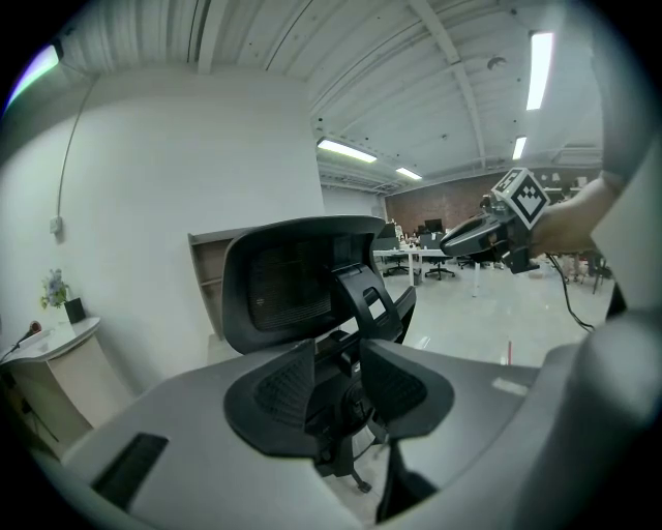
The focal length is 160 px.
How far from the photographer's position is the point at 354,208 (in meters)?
5.265

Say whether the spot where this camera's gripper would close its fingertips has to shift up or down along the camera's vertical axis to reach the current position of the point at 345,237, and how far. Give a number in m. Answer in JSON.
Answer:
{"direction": "up", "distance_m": 0.092}

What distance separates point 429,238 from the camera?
2415 millimetres

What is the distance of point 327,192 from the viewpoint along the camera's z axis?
4.662 meters

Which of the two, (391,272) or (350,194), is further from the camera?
(350,194)

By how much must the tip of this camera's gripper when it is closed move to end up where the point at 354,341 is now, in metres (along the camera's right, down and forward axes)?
(0.021, 0.056, 0.097)

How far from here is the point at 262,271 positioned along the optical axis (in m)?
0.194

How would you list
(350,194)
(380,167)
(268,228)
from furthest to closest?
(350,194) → (380,167) → (268,228)

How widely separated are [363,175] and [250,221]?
12.729 feet

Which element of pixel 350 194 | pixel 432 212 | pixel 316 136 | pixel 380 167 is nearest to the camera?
pixel 316 136

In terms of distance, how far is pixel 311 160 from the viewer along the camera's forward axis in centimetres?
120.1

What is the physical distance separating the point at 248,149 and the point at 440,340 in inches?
97.32

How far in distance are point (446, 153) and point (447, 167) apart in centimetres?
101.1

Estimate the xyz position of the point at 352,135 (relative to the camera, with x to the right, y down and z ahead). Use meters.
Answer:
(0.333, -2.319, 2.326)

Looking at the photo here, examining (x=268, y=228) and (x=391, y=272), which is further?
(x=391, y=272)

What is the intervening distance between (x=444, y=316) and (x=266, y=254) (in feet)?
7.766

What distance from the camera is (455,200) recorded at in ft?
12.467

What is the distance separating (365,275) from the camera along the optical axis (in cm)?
23.1

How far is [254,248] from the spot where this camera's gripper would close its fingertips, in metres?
0.134

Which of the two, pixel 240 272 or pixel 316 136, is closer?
pixel 240 272

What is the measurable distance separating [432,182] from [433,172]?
13.13 inches

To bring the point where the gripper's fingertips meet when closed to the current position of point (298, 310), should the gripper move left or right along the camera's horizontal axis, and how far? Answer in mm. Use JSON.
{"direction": "left", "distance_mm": 62}

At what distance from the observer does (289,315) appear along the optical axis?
0.742 ft

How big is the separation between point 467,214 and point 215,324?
570.6cm

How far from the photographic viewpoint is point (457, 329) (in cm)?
147.6

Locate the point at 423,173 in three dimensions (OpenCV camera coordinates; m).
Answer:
(2.876, -2.908, 4.184)

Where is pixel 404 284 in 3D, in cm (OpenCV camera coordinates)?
(154.7, 43.5, 320.1)
